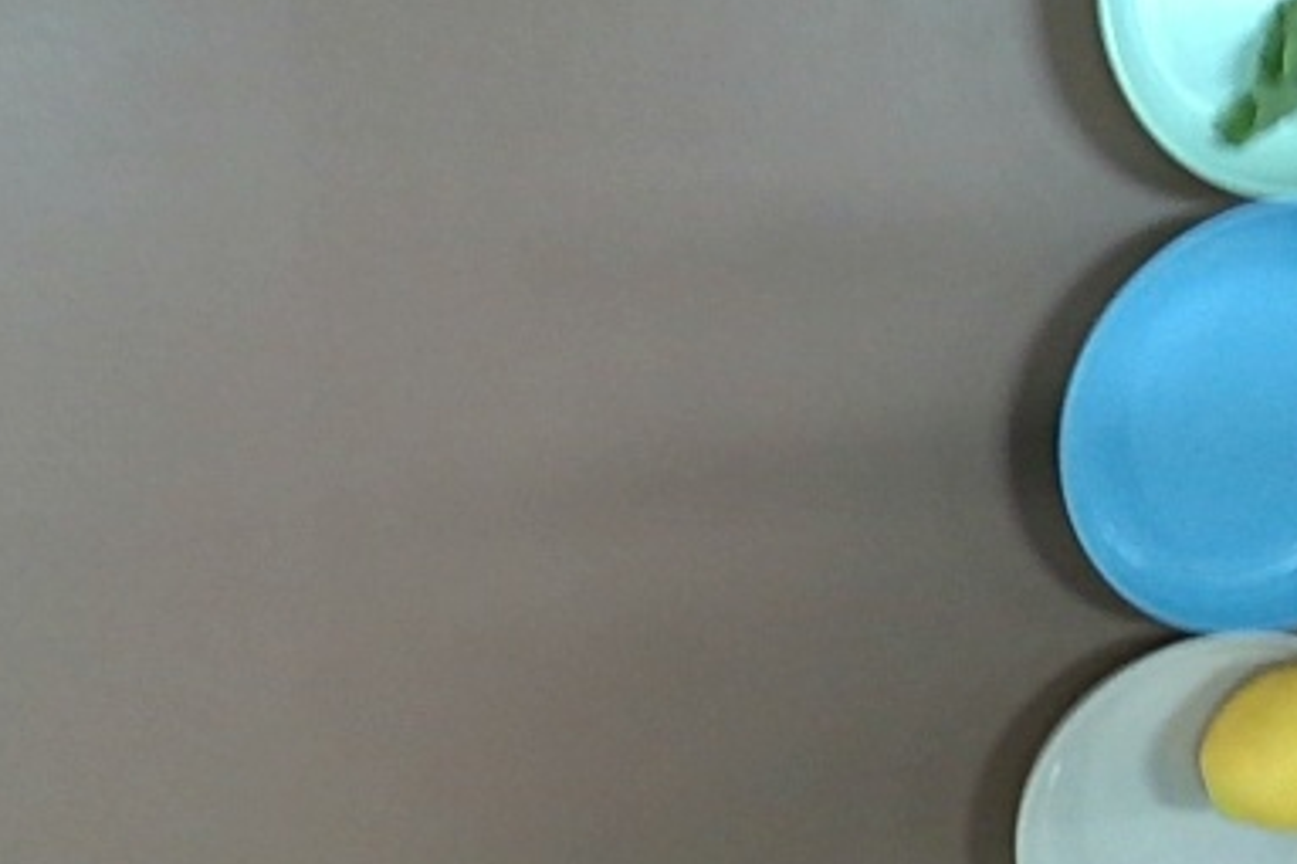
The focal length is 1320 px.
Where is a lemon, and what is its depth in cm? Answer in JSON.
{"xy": [1291, 750], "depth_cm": 58.5}
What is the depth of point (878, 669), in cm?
61.8
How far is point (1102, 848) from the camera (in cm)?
64.1
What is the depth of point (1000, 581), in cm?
61.2
